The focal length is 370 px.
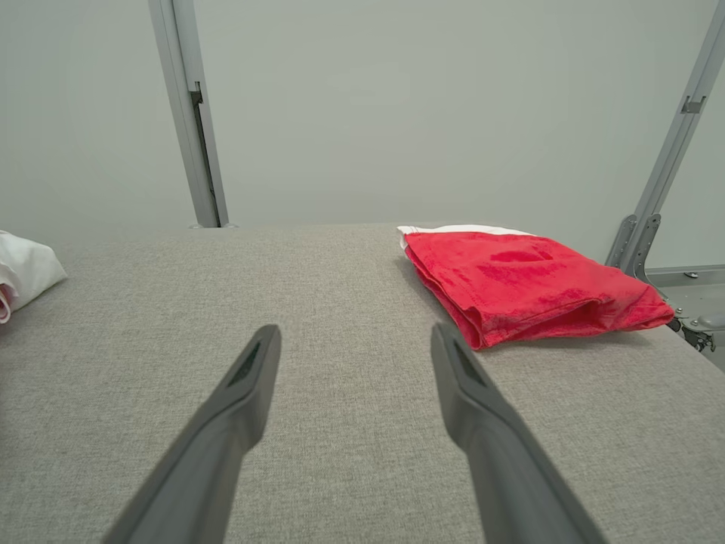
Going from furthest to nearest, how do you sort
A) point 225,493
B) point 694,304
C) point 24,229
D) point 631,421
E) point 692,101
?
point 694,304, point 692,101, point 24,229, point 631,421, point 225,493

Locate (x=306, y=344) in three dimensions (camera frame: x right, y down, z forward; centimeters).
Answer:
(-4.0, 5.1, 26.1)

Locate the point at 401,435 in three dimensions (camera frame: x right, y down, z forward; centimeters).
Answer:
(2.2, 9.1, 20.2)

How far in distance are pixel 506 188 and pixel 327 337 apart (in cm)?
74.7

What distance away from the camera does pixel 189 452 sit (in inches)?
2.46

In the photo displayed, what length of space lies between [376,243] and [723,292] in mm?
1331

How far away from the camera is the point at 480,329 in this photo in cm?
25.7

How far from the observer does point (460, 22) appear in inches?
27.88

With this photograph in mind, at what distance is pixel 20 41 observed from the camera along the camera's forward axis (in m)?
0.601

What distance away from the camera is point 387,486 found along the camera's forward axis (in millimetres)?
177

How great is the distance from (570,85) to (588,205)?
291 millimetres

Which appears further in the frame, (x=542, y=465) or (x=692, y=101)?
(x=692, y=101)

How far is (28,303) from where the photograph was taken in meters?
0.288

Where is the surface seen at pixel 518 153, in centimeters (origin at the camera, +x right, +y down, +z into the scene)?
(33.9, -25.9, 84.5)

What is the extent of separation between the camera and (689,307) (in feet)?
3.509

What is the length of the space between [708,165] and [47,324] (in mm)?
1325

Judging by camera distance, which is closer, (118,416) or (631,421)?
(118,416)

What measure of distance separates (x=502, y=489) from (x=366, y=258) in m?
0.331

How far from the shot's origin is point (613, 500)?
0.179 m

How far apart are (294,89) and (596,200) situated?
750mm

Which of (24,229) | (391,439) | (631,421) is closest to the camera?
(391,439)

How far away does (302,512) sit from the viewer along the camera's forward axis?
0.536ft

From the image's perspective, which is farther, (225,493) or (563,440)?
(563,440)
